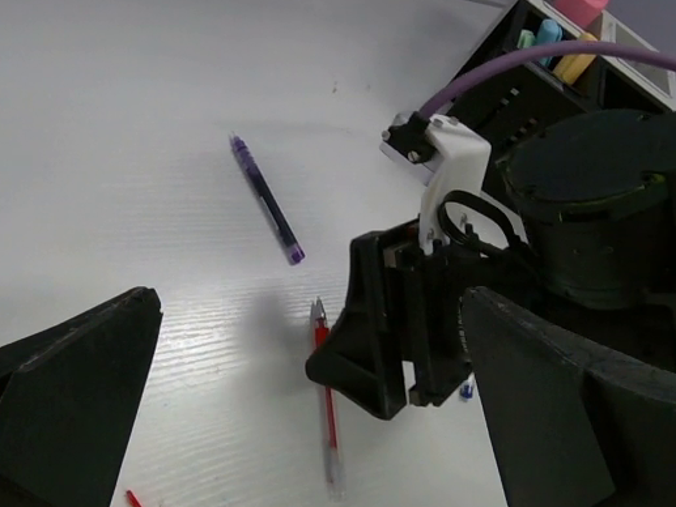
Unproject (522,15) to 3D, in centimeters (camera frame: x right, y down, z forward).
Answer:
(16.6, -21.5, 45.6)

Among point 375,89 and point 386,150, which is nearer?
point 386,150

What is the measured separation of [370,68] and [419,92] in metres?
0.060

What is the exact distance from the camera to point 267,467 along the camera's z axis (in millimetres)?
307

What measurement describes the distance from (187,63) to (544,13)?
1.091ft

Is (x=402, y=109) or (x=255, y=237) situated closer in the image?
(x=255, y=237)

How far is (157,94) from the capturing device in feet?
1.297

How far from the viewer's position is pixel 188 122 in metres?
0.397

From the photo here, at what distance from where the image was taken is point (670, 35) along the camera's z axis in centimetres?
70.8

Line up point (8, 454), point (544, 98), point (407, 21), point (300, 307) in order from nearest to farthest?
point (8, 454), point (300, 307), point (544, 98), point (407, 21)

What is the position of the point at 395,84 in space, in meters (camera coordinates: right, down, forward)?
(0.061, -0.179, 0.537)

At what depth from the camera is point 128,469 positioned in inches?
10.81

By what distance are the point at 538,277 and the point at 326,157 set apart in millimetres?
264

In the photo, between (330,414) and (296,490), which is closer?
(296,490)

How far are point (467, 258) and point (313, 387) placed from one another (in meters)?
0.150

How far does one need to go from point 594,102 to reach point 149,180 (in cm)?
36.8

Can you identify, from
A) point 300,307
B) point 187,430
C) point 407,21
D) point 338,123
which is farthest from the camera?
point 407,21

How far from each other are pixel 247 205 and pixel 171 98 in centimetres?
10.9

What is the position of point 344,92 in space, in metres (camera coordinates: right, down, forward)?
(0.006, -0.157, 0.495)

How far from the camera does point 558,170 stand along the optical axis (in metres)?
0.182

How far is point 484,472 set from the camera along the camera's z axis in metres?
0.369

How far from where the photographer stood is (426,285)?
9.81 inches

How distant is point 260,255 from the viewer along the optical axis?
371mm
